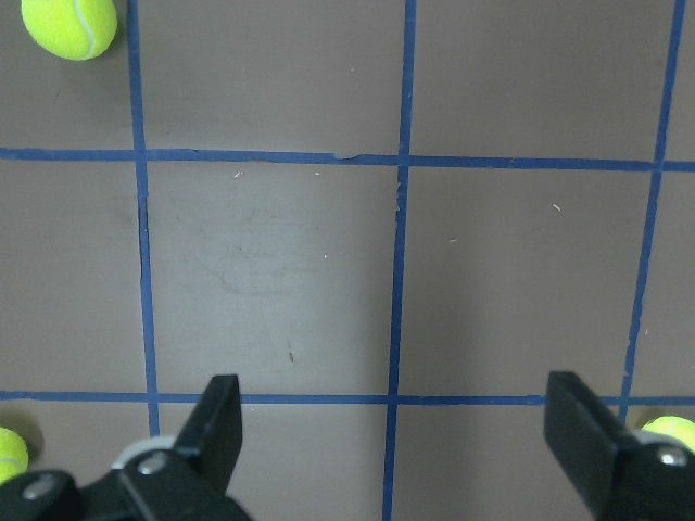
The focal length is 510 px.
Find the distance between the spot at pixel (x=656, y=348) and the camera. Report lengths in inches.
Approx. 20.2 in.
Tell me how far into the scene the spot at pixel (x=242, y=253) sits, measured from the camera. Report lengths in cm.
Approx. 47.9 cm.
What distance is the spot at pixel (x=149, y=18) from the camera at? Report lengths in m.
Approx. 0.436 m.
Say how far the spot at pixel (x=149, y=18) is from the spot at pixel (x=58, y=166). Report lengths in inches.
Approx. 6.1 in.
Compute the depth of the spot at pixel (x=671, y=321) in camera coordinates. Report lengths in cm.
Approx. 50.7 cm.
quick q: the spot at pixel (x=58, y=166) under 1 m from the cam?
Yes.
